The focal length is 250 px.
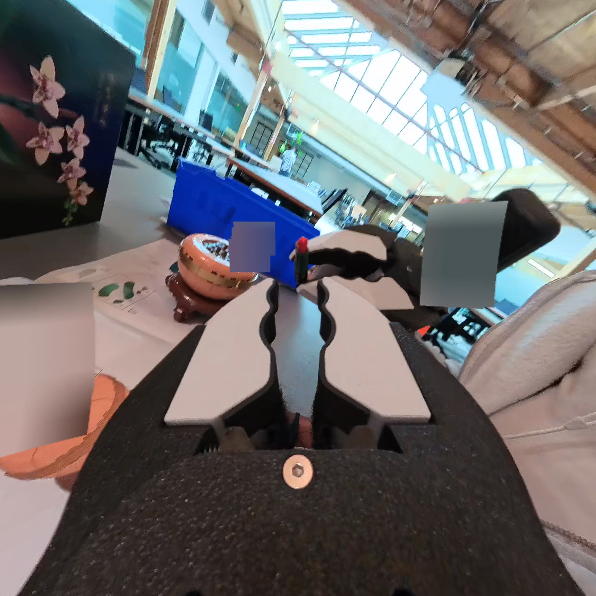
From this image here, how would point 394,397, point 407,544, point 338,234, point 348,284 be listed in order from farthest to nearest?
point 338,234
point 348,284
point 394,397
point 407,544

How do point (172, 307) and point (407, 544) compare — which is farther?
point (172, 307)

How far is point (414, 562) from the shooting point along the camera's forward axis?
0.039m

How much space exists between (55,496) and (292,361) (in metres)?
0.206

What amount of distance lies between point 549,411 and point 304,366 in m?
0.223

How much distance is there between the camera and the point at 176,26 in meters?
4.340

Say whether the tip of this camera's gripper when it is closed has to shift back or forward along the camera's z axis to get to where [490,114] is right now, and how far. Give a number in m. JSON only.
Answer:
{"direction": "forward", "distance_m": 3.180}

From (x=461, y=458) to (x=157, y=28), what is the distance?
5.269 meters

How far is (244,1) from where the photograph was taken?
4.653 metres

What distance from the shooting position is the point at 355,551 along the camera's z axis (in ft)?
0.131

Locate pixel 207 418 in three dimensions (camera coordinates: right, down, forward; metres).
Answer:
(-0.023, 0.031, 0.064)

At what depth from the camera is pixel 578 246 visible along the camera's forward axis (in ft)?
14.354

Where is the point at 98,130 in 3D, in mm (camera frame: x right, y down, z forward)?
(-204, -171, 255)

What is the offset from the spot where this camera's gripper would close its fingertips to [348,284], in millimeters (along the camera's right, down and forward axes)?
(32, 1, 13)

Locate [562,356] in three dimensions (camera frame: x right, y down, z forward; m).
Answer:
(0.237, 0.053, 0.224)

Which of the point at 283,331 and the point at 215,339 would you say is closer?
the point at 215,339

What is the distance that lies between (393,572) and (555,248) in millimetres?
6790

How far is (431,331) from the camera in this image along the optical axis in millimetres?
2941

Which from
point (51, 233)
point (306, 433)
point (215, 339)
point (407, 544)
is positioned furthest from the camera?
point (51, 233)

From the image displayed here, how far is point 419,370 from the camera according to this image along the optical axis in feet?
0.246

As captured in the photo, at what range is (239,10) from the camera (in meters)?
4.957

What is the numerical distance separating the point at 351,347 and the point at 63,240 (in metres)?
0.328

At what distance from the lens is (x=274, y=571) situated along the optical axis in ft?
0.126

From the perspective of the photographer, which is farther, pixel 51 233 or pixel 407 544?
pixel 51 233

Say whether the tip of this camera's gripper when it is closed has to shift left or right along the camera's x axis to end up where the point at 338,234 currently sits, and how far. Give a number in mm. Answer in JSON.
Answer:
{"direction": "right", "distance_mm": 29}

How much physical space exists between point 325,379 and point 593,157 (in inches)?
213.49

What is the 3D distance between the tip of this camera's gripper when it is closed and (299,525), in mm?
112
